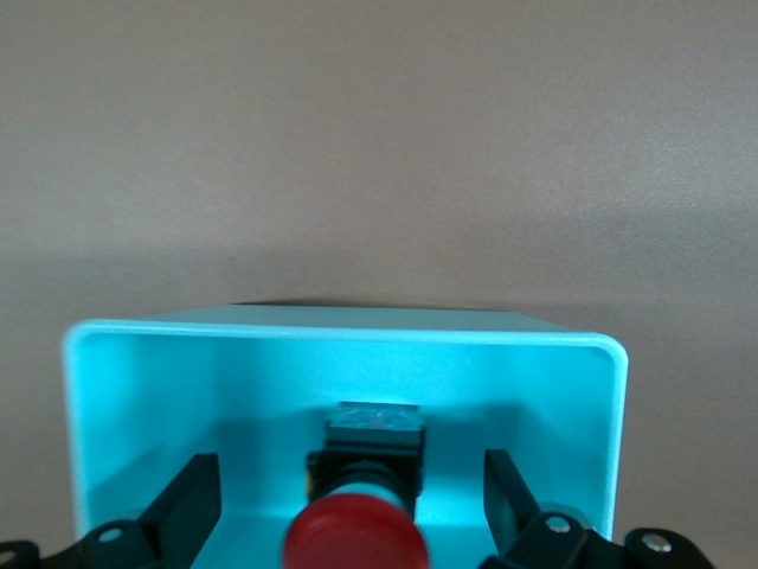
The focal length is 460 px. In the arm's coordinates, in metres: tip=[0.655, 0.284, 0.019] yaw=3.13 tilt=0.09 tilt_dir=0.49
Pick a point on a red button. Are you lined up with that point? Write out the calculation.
Red button: at (357, 542)
Spot straight below the gripper: (353, 463)
Error right in the picture ≈ 0.009 m
Error up in the picture ≈ 0.007 m (measured in the arm's xy plane; from this camera angle, the point appears below the landing spot)
Picture right, in the arm's axes = (cos(yaw), sin(yaw)) = (cos(3.13), sin(3.13)) = (-1.000, 0.012)
Picture up, in the arm's axes = (-sin(yaw), cos(yaw)) = (-0.012, -1.000)
Move = error right * picture right + error up * picture up = 0.009 * (-1.000, 0.012) + 0.007 * (-0.012, -1.000) = (-0.009, -0.007) m
Target = tip + move = (0.655, 0.284) + (-0.009, -0.007) = (0.646, 0.277) m
Length of the move = sqrt((-0.009)^2 + (-0.007)^2) = 0.011 m
Lined up (within 0.02 m)? 0.011 < 0.02, so yes
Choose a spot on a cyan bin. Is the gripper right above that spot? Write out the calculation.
Cyan bin: at (344, 337)
Spot straight below the gripper: (353, 463)
Error right in the picture ≈ 0.004 m
Error up in the picture ≈ 0.055 m
Picture right, in the arm's axes = (cos(yaw), sin(yaw)) = (cos(3.13), sin(3.13)) = (-1.000, 0.012)
Picture up, in the arm's axes = (-sin(yaw), cos(yaw)) = (-0.012, -1.000)
Move = error right * picture right + error up * picture up = 0.004 * (-1.000, 0.012) + 0.055 * (-0.012, -1.000) = (-0.005, -0.055) m
Target = tip + move = (0.655, 0.284) + (-0.005, -0.055) = (0.650, 0.229) m
Length of the move = sqrt((-0.005)^2 + (-0.055)^2) = 0.055 m
Lined up (within 0.02 m)? 0.055 >= 0.02, so no
